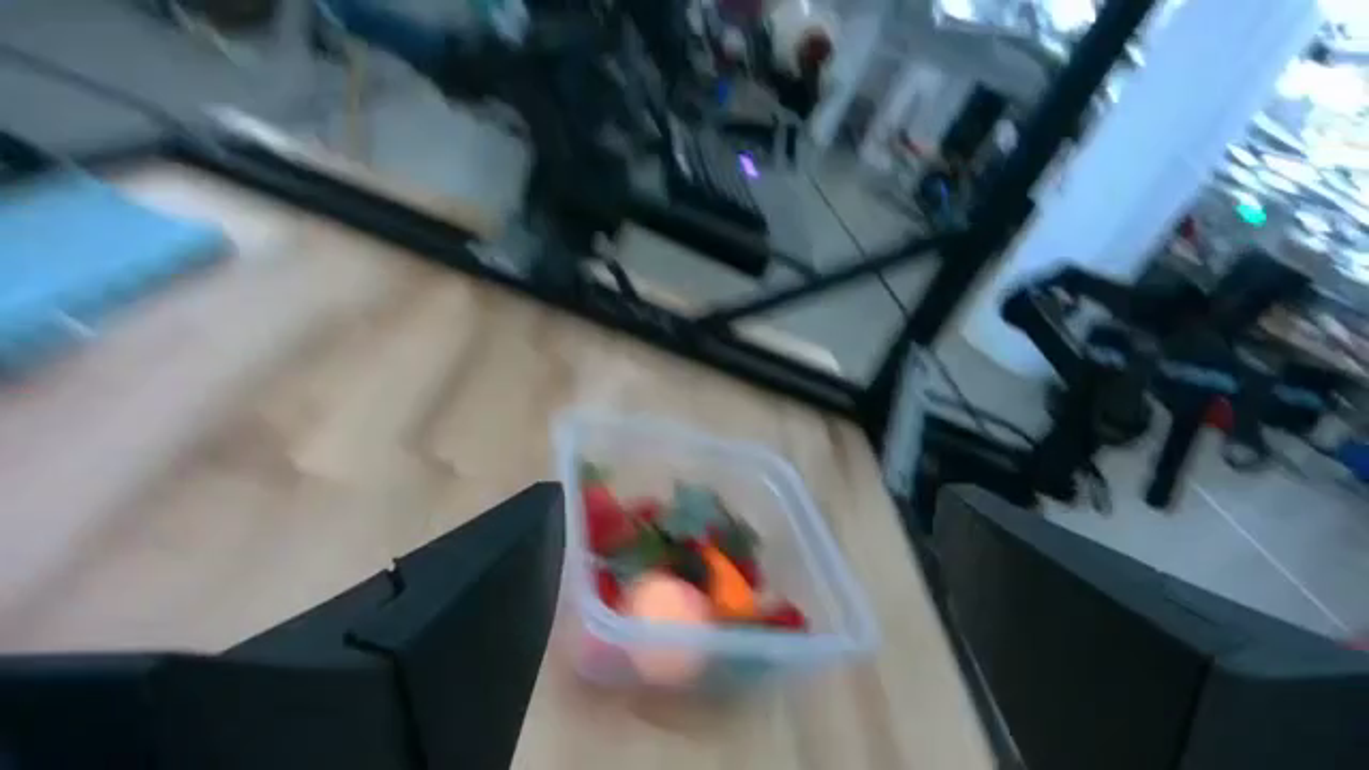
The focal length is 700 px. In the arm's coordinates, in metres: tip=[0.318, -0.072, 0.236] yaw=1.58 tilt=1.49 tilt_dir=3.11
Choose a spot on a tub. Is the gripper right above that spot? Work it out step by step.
Tub: pixel (706, 561)
Going straight down, the gripper lands: below the picture
Gap right in the picture: about 0.086 m
Gap up in the picture: about 0.239 m
Picture right, in the arm's axes = (cos(yaw), sin(yaw)) = (cos(1.58), sin(1.58)) = (-0.009, 1.000)
Picture up, in the arm's axes = (-sin(yaw), cos(yaw)) = (-1.000, -0.009)
Move = gap right * picture right + gap up * picture up = 0.086 * (-0.009, 1.000) + 0.239 * (-1.000, -0.009) = (-0.240, 0.084) m
Goal = tip + move = (0.318, -0.072) + (-0.240, 0.084) = (0.078, 0.012) m
Length of the move = sqrt((-0.240)^2 + 0.084^2) = 0.254 m
Lined up (within 0.02 m)? 0.254 >= 0.02, so no
